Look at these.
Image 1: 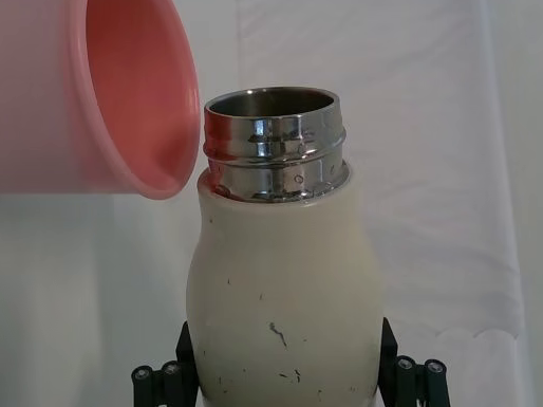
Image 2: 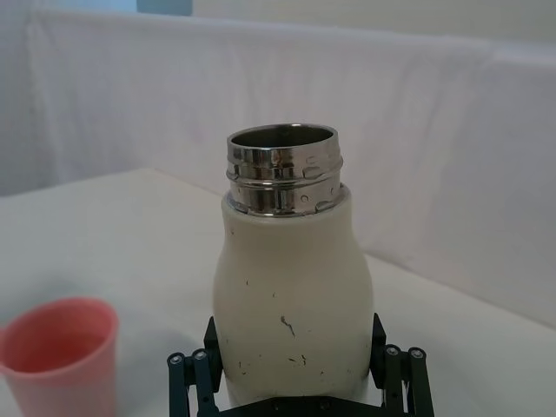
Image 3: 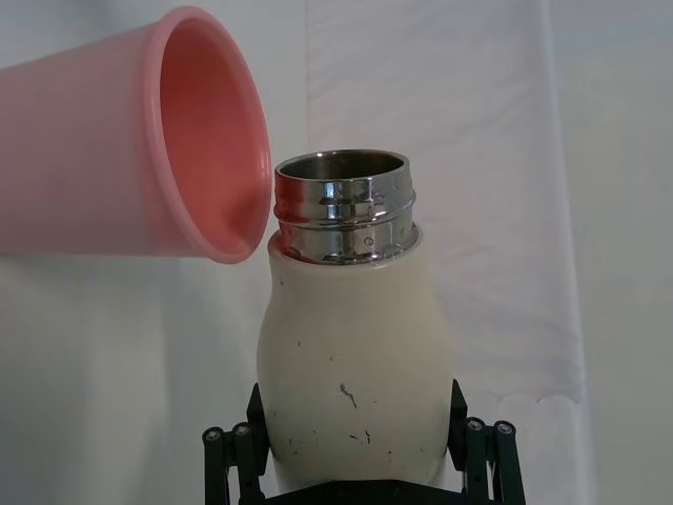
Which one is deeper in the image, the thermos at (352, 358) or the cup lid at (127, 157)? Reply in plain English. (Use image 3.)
Of the cup lid at (127, 157) and the thermos at (352, 358), the one with the larger depth is the thermos.

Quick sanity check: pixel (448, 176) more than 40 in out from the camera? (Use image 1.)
no

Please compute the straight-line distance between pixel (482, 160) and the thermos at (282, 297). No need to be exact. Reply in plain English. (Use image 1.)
The Euclidean distance from pixel (482, 160) to the thermos at (282, 297) measures 16 in.

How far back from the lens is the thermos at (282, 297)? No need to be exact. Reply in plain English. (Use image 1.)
The range from the camera to the thermos at (282, 297) is 5 in.

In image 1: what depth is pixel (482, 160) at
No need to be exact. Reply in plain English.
The distance from the camera to pixel (482, 160) comes out to 18 in.

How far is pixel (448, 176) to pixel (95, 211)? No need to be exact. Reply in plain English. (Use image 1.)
Pixel (95, 211) lies at a distance from pixel (448, 176) of about 15 in.

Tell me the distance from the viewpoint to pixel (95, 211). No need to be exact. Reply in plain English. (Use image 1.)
The distance from the camera to pixel (95, 211) comes out to 9 in.

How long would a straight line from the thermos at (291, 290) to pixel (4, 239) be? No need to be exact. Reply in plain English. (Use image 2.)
distance from the thermos at (291, 290) to pixel (4, 239) is roughly 20 in

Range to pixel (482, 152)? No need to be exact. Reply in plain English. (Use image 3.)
The scene depth at pixel (482, 152) is 19 in.

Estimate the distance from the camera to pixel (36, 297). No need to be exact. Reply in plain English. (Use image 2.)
Pixel (36, 297) appears at a camera distance of 14 in.

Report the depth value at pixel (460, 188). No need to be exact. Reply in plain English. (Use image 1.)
The distance from the camera to pixel (460, 188) comes out to 18 in.

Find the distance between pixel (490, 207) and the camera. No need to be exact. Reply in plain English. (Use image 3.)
In camera coordinates, pixel (490, 207) has a depth of 19 in.

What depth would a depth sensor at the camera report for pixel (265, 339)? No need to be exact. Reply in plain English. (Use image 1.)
Looking through the camera, pixel (265, 339) is about 5 in away.

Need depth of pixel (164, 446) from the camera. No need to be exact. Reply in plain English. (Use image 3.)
The z-distance from the camera to pixel (164, 446) is 8 in.

